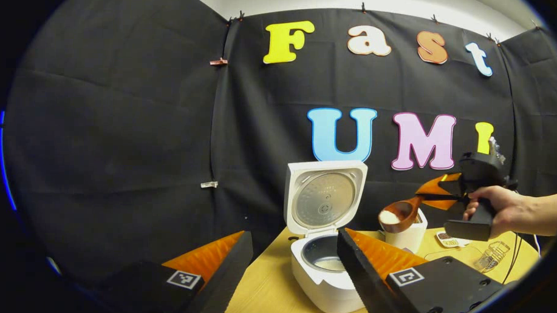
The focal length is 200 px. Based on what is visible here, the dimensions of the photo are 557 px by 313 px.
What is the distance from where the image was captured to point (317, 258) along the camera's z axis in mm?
527

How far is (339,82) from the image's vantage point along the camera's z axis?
85.4cm

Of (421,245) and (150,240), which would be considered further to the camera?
(150,240)

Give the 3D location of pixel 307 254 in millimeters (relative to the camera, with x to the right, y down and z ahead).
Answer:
(80, 326, 496)

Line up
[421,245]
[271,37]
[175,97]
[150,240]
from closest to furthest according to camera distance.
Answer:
1. [421,245]
2. [150,240]
3. [175,97]
4. [271,37]

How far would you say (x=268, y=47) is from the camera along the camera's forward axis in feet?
3.086

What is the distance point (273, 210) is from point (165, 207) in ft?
1.785

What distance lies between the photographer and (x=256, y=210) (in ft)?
3.356

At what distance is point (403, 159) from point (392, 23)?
34.89 inches

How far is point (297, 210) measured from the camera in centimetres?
51.6

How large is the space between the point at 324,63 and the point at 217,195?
0.977 m

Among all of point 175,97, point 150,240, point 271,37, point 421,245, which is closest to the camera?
point 421,245

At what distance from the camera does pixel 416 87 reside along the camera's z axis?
0.730 metres

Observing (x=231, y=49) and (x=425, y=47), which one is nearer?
(x=425, y=47)

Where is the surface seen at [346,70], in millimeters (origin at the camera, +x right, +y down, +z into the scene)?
(338, -484, 839)

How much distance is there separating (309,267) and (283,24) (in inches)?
51.08

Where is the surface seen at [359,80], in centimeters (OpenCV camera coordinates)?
(39.8, -42.1, 82.5)

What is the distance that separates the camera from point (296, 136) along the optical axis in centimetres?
94.0

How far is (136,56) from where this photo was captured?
1.664 feet

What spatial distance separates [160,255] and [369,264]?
2.970ft

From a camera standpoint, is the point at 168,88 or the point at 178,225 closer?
the point at 168,88

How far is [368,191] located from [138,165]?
39.58 inches

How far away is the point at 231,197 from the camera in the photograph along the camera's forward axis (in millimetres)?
1036
